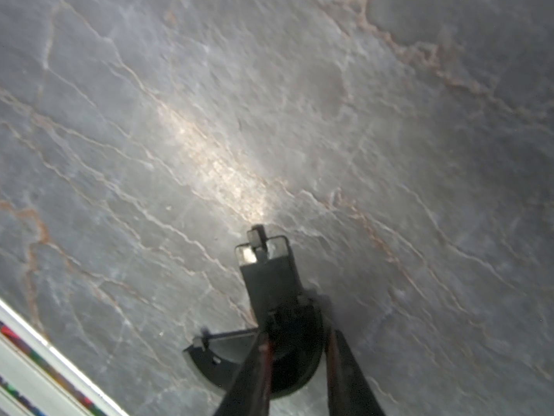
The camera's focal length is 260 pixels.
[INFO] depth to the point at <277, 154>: 83 mm
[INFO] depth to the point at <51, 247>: 110 mm
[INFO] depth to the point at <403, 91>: 72 mm
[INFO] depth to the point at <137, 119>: 89 mm
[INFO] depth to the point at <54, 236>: 108 mm
